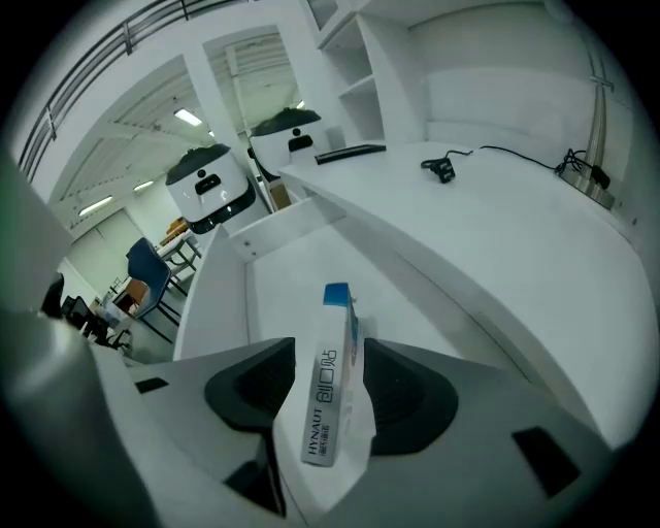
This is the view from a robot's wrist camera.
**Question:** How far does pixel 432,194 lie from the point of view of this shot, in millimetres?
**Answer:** Approximately 139 mm.

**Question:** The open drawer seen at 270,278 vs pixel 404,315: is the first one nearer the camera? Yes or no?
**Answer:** no

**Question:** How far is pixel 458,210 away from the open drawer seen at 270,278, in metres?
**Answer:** It's about 0.306 m.

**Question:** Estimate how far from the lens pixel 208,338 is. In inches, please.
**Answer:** 5.4 in or so.

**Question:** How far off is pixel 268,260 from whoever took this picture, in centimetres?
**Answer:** I'd estimate 34.2 cm.

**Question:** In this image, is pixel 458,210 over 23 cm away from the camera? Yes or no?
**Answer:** no

